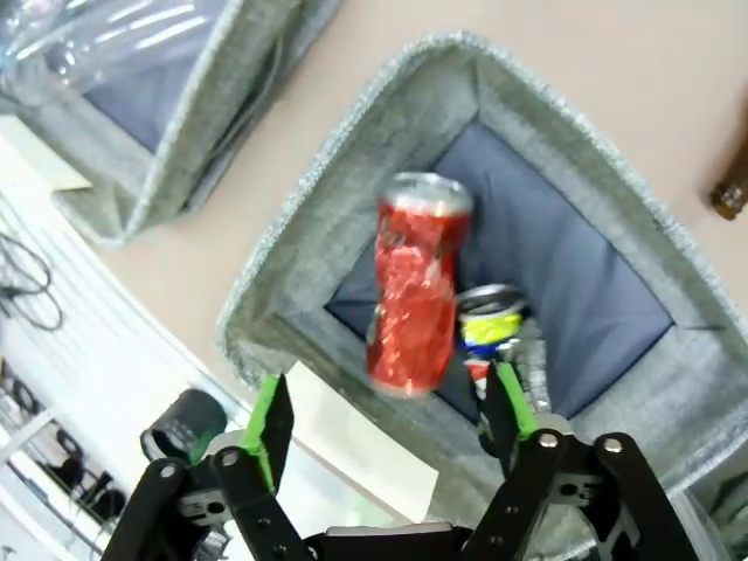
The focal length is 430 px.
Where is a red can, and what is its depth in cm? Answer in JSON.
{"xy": [415, 284], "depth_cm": 21.9}
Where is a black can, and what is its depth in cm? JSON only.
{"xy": [497, 333], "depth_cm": 25.2}
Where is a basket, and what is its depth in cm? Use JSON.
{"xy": [306, 256], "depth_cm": 27.6}
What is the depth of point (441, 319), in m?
0.23
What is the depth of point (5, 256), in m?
0.52
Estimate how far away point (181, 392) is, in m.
0.54
